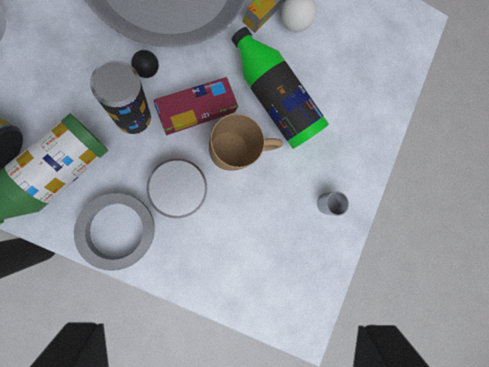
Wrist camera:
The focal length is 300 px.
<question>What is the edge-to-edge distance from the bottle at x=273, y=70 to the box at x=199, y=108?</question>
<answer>About 2.5 centimetres.</answer>
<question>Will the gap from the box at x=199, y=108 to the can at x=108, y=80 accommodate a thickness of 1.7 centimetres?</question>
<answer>No.</answer>
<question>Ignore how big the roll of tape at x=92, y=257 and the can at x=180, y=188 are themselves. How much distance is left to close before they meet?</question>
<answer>About 0.8 centimetres.</answer>
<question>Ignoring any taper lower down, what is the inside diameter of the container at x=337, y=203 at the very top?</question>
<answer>About 3.4 centimetres.</answer>
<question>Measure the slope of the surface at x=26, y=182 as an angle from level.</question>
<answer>About 14°.</answer>
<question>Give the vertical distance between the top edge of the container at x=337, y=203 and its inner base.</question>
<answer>About 2.8 centimetres.</answer>
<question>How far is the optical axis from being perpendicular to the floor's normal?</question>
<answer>About 77°.</answer>
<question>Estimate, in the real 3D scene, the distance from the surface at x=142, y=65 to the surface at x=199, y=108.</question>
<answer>About 10.0 centimetres.</answer>
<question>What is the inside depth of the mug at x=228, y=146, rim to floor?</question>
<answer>About 7.5 centimetres.</answer>
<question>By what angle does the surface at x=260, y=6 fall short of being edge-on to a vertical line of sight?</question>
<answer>About 90°.</answer>
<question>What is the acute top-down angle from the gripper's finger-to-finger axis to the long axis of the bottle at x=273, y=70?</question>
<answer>About 54°.</answer>
